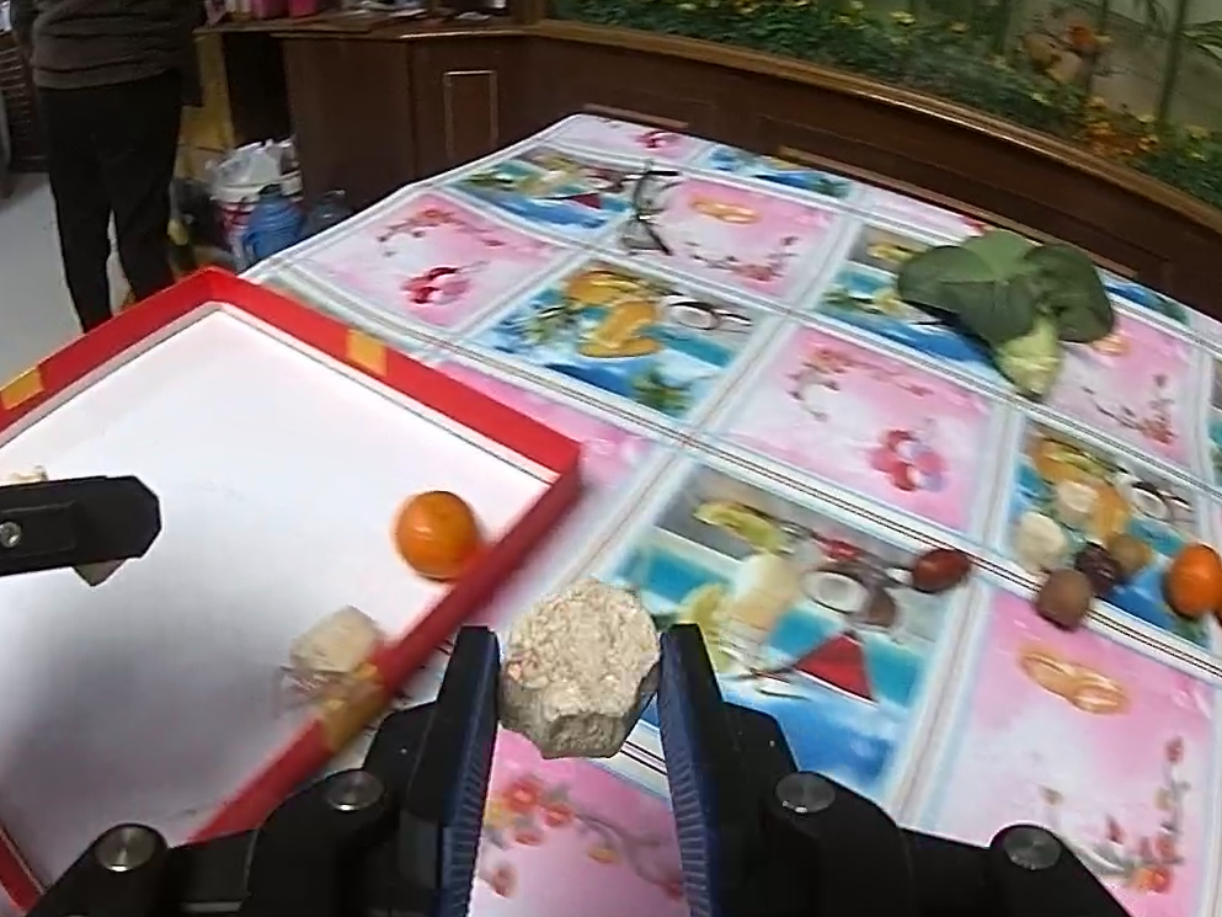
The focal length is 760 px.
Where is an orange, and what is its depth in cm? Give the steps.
Location: (441, 539)
Endpoints: (405, 502), (467, 564)
Span in pixels = sqrt((467 - 405)^2 + (564 - 502)^2) = 88 px
Actual span ≈ 3.0 cm
Distance from the camera = focal length * actual span / span in pixels = 760 * 3.0 / 88 = 25.9 cm
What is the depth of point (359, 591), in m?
0.256
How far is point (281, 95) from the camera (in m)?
1.795
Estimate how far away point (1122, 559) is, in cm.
25.9
